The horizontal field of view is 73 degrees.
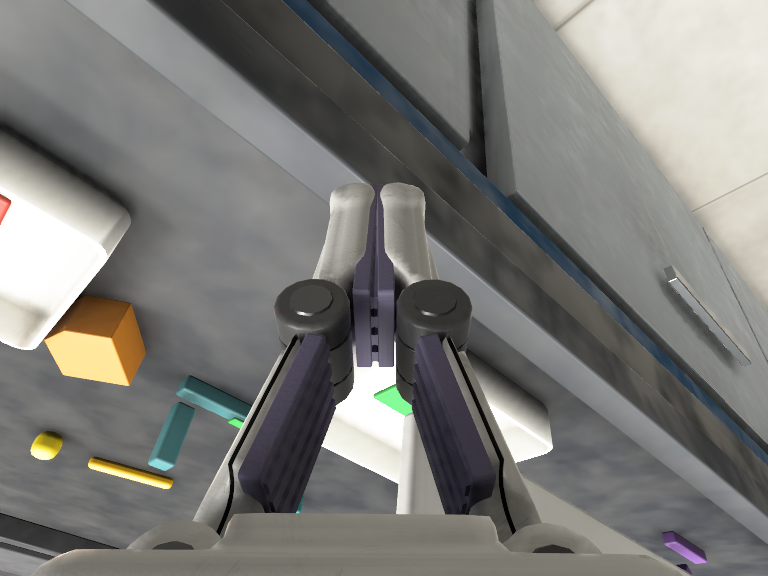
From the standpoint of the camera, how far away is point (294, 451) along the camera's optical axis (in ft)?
0.284

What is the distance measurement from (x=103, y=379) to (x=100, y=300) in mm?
52

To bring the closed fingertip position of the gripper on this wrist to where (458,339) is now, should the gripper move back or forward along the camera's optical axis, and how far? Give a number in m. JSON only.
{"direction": "back", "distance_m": 0.036}

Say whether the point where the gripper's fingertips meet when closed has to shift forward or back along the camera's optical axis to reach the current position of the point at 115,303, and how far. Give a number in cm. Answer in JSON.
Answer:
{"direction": "forward", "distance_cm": 15.7}

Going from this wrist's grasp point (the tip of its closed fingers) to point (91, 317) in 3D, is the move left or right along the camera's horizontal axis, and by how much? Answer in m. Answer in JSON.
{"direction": "left", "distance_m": 0.158}

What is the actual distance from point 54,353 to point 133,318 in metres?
0.046

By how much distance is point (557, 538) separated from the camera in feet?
0.221

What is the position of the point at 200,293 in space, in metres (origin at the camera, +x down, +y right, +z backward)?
(0.003, -0.100, -0.283)

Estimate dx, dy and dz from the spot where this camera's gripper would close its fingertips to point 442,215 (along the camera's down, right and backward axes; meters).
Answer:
(-0.021, 0.026, -0.082)

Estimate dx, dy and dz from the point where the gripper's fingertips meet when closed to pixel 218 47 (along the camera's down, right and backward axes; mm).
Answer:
(-65, -50, -25)

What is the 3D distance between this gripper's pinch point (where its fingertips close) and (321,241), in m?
0.114

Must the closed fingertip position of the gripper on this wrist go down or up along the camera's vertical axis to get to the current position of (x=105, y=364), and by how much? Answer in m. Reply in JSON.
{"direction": "down", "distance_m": 0.054}

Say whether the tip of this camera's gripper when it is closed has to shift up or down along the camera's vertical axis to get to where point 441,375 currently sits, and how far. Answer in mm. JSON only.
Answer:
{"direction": "down", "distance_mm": 25}

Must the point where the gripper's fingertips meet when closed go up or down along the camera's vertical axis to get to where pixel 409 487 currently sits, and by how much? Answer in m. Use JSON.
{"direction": "down", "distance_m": 0.064}

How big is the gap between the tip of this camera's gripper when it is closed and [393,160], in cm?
8.4

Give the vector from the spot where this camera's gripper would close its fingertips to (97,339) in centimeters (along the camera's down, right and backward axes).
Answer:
(3.8, -15.2, -14.3)

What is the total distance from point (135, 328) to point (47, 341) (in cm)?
4.4

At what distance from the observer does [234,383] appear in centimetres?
35.1

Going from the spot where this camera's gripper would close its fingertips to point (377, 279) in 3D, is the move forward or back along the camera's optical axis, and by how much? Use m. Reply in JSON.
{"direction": "back", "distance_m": 0.027}

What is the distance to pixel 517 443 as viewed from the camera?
0.335 meters
